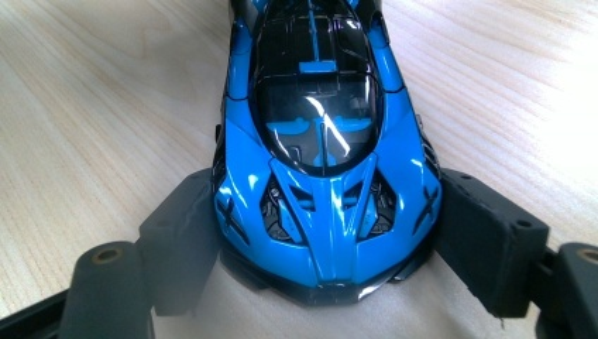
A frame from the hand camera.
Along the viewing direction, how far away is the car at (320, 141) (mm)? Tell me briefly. Along the camera's viewing axis, the car at (320, 141) is 81 mm out.
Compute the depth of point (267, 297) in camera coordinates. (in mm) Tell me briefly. The depth of point (267, 297) is 95 mm.
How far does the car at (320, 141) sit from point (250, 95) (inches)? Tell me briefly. Straight-line distance, point (250, 95) to the car at (320, 141): 1.0 in.
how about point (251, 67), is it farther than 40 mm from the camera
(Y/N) Y.
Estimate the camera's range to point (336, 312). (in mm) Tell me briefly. Relative to the camera, point (336, 312) sits at a depth of 93 mm.
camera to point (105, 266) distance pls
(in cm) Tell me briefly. From the viewpoint of this photo, point (105, 266) is 5.6 cm away.
